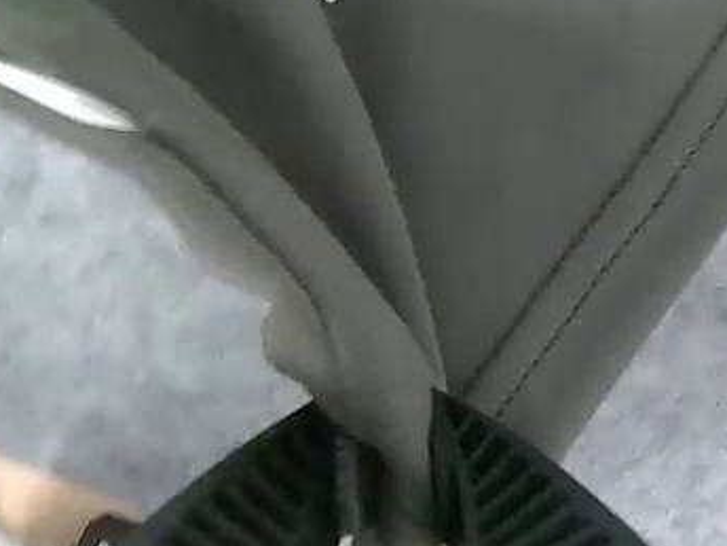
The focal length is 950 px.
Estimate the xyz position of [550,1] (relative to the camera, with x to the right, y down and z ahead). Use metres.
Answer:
(0.033, -0.048, 0.165)

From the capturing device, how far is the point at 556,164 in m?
0.172

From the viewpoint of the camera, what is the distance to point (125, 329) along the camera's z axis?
23.1cm

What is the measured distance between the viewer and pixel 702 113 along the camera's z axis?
0.169 m

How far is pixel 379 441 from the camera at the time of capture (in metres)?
0.123

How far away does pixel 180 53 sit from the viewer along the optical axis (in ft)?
0.526

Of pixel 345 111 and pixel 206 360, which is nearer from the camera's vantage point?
pixel 345 111

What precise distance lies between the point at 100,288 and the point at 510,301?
0.329 feet

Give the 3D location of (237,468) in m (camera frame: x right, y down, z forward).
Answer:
(-0.014, 0.023, 0.113)

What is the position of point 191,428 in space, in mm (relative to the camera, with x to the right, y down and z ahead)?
(-42, 38, 241)

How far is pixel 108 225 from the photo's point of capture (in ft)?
0.722

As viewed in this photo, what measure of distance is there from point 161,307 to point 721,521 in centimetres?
14.7

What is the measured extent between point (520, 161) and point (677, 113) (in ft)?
0.098

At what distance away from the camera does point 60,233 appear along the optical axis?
0.223 metres

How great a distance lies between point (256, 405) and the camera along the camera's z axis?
0.235 meters

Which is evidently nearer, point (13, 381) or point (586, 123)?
point (586, 123)

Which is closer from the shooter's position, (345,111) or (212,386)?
(345,111)

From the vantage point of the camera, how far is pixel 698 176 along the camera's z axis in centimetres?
17.2

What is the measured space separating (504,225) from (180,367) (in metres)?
0.095

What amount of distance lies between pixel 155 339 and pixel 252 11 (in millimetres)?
97

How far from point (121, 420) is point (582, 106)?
0.457 feet
